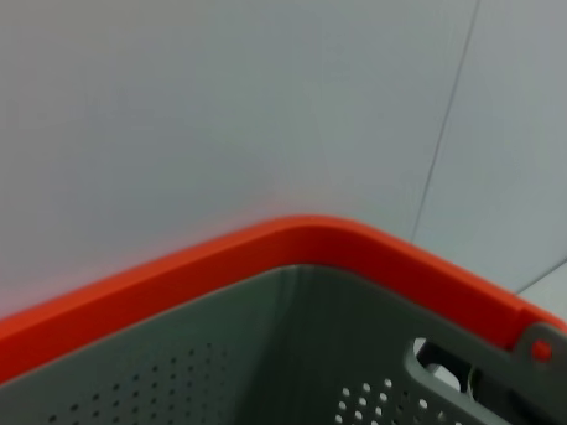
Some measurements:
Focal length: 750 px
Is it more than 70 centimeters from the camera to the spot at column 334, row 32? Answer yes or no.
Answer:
No.
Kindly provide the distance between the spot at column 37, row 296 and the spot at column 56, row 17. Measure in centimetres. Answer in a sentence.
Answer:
Going straight from the spot at column 37, row 296 to the spot at column 56, row 17 covers 10.7 centimeters.
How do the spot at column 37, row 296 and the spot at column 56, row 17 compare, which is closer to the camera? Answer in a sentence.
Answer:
Of the spot at column 37, row 296 and the spot at column 56, row 17, the shallower in depth is the spot at column 56, row 17.
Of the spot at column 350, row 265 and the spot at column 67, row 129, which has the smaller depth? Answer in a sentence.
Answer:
In the comparison between the spot at column 350, row 265 and the spot at column 67, row 129, the closer to the camera is the spot at column 67, row 129.
